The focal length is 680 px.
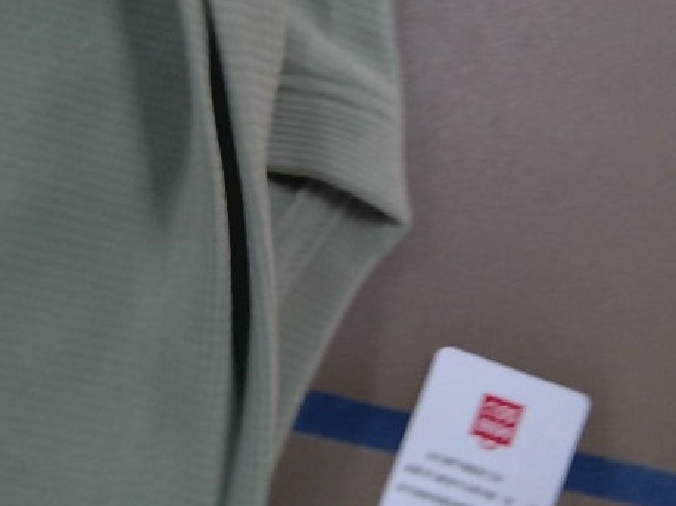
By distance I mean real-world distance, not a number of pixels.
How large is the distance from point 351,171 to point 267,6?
0.132 feet

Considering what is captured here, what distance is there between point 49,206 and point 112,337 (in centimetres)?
3.0

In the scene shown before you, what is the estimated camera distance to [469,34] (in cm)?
16.8

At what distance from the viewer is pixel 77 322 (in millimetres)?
143

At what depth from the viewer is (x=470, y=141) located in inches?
6.52

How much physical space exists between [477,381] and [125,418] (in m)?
0.079

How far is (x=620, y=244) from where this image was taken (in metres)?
0.169

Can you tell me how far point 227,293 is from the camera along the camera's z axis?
144mm

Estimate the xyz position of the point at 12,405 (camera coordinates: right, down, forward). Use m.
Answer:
(-0.065, 0.031, 0.138)

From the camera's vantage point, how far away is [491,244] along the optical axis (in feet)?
0.538

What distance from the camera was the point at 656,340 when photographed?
0.168 m

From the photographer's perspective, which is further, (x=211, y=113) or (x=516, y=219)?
(x=516, y=219)

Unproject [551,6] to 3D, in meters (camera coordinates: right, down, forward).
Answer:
(0.054, -0.062, 0.172)

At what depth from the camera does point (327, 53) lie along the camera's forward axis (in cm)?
16.1

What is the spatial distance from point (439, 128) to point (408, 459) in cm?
7.9

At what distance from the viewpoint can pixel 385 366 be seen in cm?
15.8

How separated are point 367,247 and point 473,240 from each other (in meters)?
0.026

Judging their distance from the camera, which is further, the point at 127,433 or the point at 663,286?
the point at 663,286

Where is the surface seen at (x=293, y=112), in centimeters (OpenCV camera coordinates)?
(-1.0, -3.3, 15.9)

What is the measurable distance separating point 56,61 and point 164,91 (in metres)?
0.022
